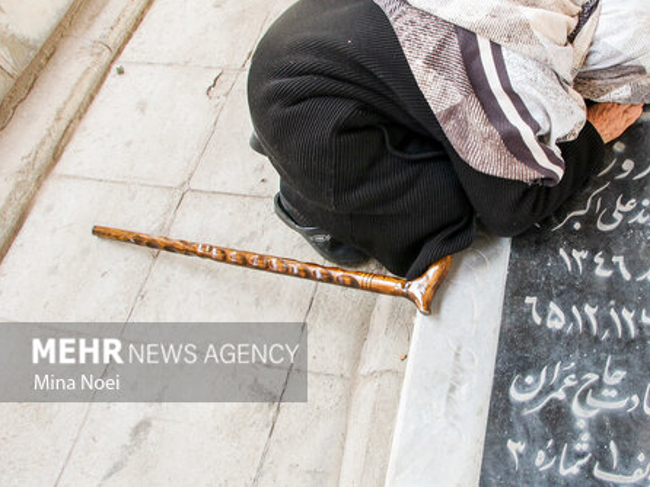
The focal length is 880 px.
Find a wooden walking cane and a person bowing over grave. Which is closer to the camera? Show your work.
Wooden walking cane: at (298, 267), depth ≈ 198.5 cm
Person bowing over grave: at (446, 95), depth ≈ 160.6 cm
Compare the depths: 160.6 < 198.5
Closer: person bowing over grave
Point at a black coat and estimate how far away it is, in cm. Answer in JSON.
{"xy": [379, 139], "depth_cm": 169.0}
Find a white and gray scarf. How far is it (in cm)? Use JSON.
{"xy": [515, 45], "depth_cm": 158.2}
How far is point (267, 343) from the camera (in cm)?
211.9
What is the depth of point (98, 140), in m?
2.569
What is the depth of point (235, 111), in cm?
254.4
